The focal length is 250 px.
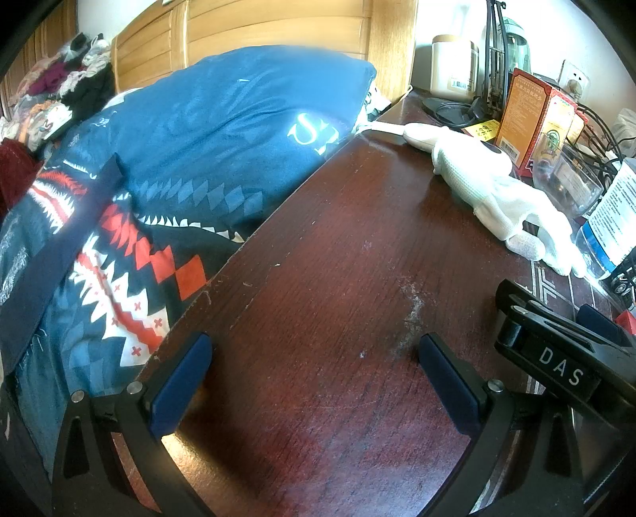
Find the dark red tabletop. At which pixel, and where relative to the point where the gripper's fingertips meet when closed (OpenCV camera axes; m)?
(338, 259), offset (0.014, -0.039, 0.012)

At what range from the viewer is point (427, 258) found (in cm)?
14.2

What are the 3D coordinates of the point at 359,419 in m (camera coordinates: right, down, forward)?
(0.020, 0.068, 0.093)

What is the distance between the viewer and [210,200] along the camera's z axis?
18.5 cm

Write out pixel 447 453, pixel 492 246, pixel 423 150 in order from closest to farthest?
pixel 447 453, pixel 492 246, pixel 423 150

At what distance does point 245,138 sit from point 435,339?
0.214 metres

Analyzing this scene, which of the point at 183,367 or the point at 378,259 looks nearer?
the point at 183,367

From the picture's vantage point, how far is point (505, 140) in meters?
0.219

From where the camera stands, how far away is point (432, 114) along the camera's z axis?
285mm

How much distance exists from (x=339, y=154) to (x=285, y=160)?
0.050 m

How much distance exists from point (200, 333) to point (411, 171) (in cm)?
20.3

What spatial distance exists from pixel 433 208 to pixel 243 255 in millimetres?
142

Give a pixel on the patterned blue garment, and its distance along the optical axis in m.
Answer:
(191, 131), 0.199 m

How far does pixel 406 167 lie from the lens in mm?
198

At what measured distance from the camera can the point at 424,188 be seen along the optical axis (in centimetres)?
18.2

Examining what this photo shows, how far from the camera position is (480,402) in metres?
0.056

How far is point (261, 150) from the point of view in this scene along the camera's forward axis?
19.4 cm

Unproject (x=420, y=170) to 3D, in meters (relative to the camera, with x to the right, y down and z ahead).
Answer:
(0.097, -0.089, 0.197)

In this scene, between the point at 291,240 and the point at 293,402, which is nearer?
the point at 293,402
